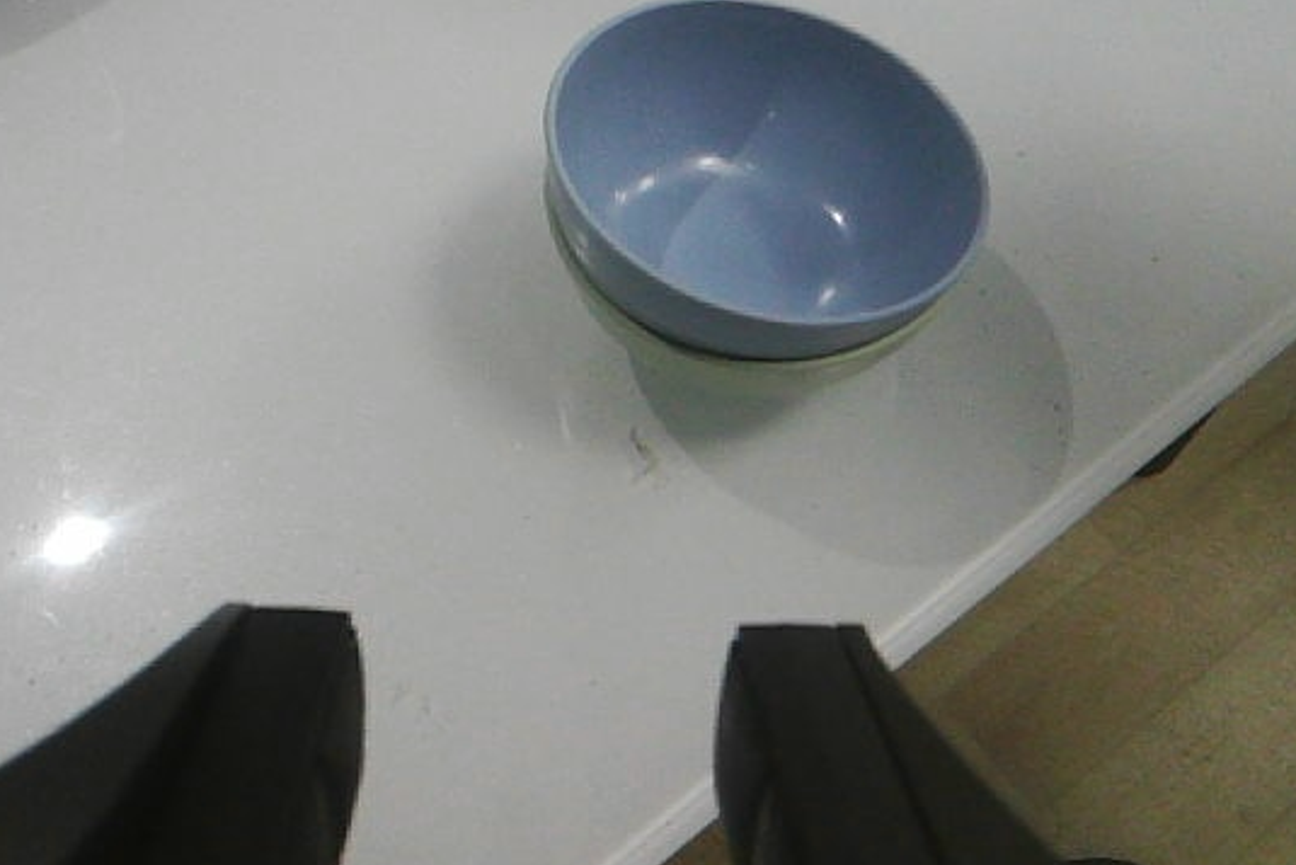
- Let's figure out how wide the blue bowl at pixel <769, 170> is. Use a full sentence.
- The real width of the blue bowl at pixel <769, 170> is roughly 0.132 meters.
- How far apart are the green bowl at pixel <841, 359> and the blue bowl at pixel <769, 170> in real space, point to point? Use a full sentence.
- The real-world distance between the green bowl at pixel <841, 359> and the blue bowl at pixel <769, 170> is approximately 0.103 meters.
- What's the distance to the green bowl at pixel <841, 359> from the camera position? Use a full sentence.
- The camera sees the green bowl at pixel <841, 359> at a depth of 0.333 meters.
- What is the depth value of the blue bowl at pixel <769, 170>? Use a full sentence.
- From the lens, the blue bowl at pixel <769, 170> is about 0.410 meters away.
